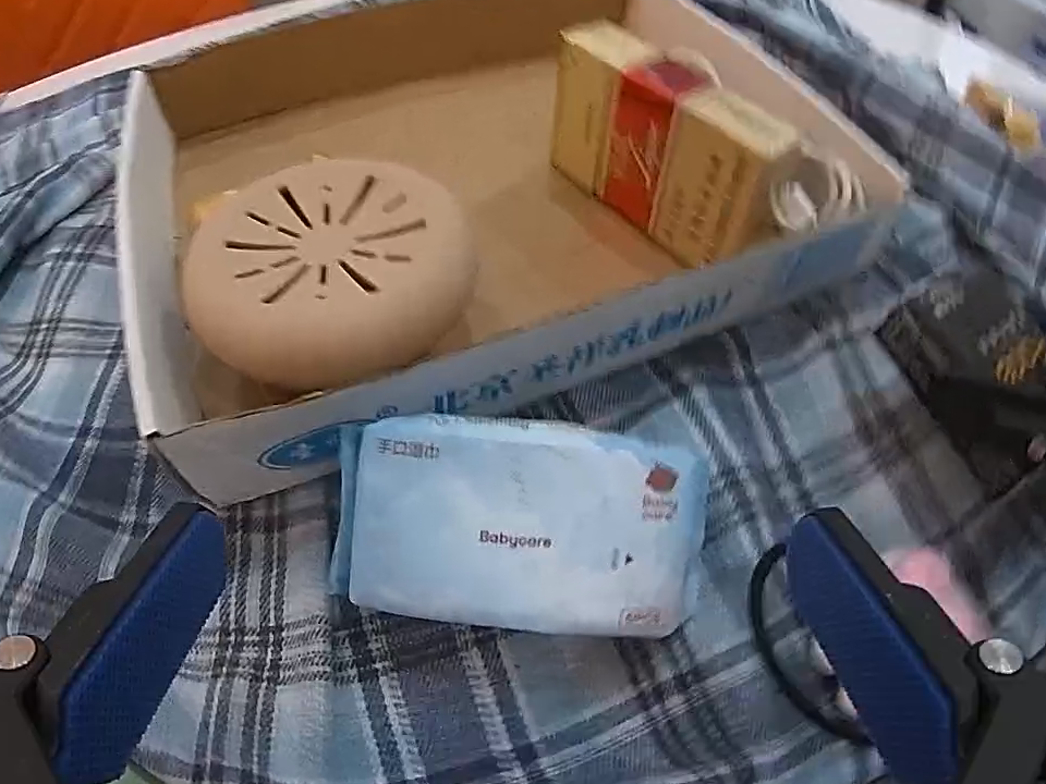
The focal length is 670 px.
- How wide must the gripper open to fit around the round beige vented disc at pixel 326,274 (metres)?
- Roughly 0.077 metres.
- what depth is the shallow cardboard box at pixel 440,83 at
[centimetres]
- Roughly 29.2 centimetres.
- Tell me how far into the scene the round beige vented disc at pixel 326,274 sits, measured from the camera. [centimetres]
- Roughly 16.7 centimetres.
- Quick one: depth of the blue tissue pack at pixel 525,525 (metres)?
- Roughly 0.136 metres.
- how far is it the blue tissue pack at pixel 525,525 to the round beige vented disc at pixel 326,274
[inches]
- Roughly 3.1 inches.
